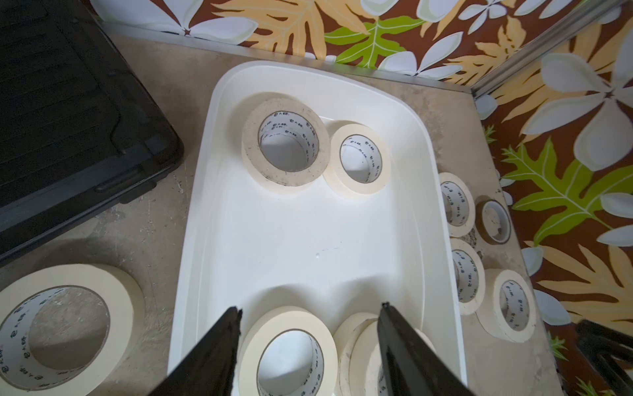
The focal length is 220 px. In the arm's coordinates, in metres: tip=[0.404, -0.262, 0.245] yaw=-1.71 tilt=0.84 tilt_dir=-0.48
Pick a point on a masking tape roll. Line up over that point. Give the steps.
Masking tape roll: pixel (284, 134)
Going straight down, the gripper lands at: (256, 287)
Offset right in the image ≈ 0.027 m
Offset up in the image ≈ 0.218 m
Image right, in the arm's axes = (cos(yaw), sin(yaw)) = (cos(-1.71), sin(-1.71)) = (-0.139, -0.990)
Image up, in the arm's axes = (-sin(yaw), cos(yaw)) = (0.990, -0.139)
Move = offset right · image right + offset up · image up = 0.027 · (-0.139, -0.990) + 0.218 · (0.990, -0.139) = (0.212, -0.057) m
Target = tip + move = (0.404, -0.262) + (0.212, -0.057) = (0.616, -0.319) m
Distance to move = √(0.212² + (-0.057)²) = 0.220 m
Lined up already (within 0.02 m)? 0.220 ≥ 0.02, so no
